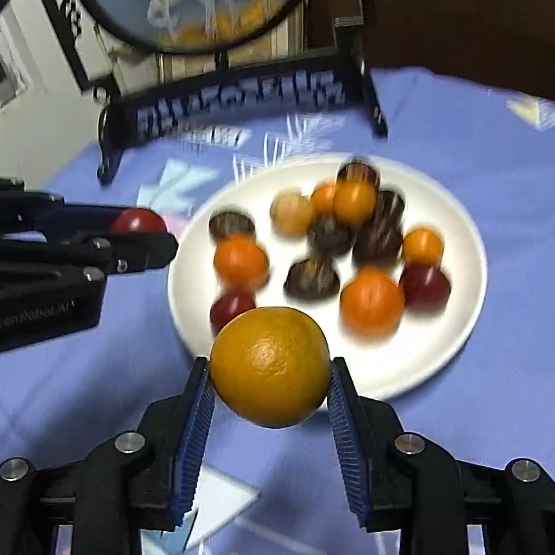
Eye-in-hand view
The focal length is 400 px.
Looking at the small orange fruit at [242, 261] and the plate at [392, 366], what sits nearer the lens is the plate.
The span of the orange-yellow fruit at [353, 197] from edge to edge is 1.4 inches.
